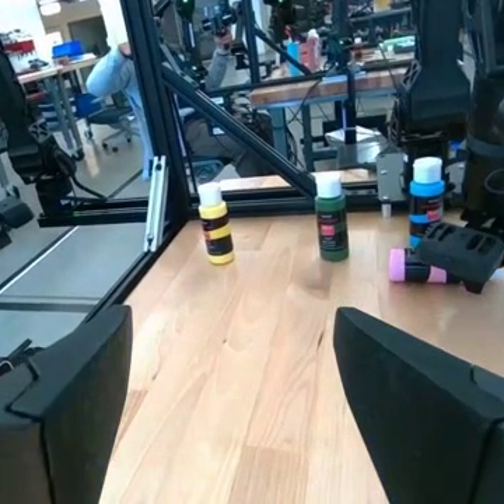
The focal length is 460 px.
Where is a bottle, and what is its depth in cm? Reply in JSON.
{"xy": [214, 210], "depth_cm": 54.6}
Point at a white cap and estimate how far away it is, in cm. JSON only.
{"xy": [429, 165], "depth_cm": 48.2}
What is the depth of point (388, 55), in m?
1.952
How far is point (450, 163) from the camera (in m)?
0.578
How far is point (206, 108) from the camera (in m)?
0.641
